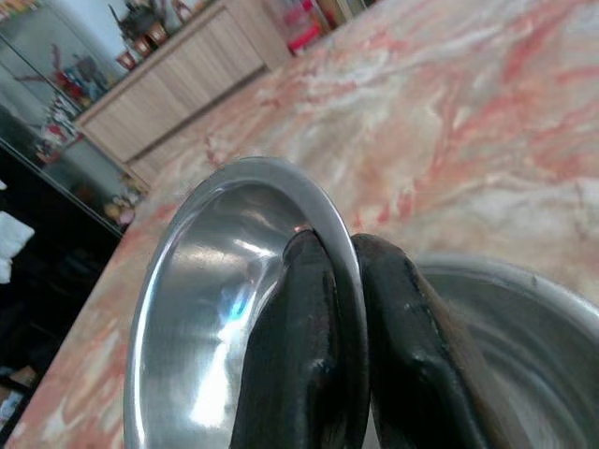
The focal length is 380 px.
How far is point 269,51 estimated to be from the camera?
966mm

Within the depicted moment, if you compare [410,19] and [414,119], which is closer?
[414,119]

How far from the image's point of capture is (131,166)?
1160mm

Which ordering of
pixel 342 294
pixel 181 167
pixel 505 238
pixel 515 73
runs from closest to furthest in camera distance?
pixel 342 294
pixel 505 238
pixel 515 73
pixel 181 167

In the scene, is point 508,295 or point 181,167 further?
point 181,167

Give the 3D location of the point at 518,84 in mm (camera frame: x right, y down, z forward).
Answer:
(181, -114, 312)

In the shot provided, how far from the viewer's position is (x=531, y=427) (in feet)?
0.476

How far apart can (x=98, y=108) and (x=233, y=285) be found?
1068mm

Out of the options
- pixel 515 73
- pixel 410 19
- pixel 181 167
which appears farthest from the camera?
pixel 181 167

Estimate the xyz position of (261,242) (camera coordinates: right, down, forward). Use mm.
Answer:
(-16, 9, 155)

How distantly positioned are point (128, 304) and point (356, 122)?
34.4 cm

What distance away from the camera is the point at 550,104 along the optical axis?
276 millimetres

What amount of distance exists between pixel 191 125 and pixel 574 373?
1057 millimetres

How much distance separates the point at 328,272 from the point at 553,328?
0.110 m

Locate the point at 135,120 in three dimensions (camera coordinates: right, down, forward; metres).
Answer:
(-0.459, -0.283, 1.048)

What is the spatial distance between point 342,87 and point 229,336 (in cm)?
44.1

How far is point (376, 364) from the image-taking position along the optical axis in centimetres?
6.6

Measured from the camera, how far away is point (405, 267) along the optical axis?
0.073 meters

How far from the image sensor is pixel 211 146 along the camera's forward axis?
698 mm

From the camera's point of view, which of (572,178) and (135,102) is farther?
(135,102)

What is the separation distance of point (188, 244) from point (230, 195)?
36 mm

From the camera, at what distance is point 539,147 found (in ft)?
0.835

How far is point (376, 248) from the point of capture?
0.082m
